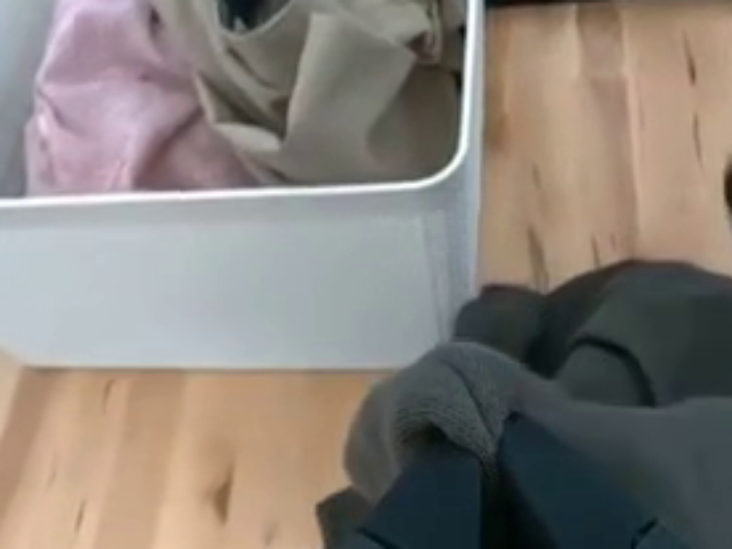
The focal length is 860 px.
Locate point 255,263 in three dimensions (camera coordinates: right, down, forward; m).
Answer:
(-0.057, -0.005, 0.451)

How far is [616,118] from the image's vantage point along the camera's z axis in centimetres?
66.4

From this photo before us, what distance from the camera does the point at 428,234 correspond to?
1.326 feet

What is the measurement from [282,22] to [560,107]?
319 mm

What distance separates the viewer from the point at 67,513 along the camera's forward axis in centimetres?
56.3

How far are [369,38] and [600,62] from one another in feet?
1.139

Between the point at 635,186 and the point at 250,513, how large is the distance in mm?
355

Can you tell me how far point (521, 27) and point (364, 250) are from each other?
39.1cm

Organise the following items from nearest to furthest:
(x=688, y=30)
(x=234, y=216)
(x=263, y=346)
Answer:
1. (x=234, y=216)
2. (x=263, y=346)
3. (x=688, y=30)

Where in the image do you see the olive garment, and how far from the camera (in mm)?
(441, 401), 103 mm

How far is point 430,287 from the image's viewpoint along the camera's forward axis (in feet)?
1.482

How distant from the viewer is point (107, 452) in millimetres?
582

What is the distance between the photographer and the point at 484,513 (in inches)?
3.20

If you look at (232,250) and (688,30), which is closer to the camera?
(232,250)

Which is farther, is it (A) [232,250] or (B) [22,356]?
(B) [22,356]

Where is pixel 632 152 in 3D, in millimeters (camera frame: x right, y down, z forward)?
(200, -91, 642)

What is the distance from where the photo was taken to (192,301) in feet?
1.639

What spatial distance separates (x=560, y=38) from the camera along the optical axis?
719 mm
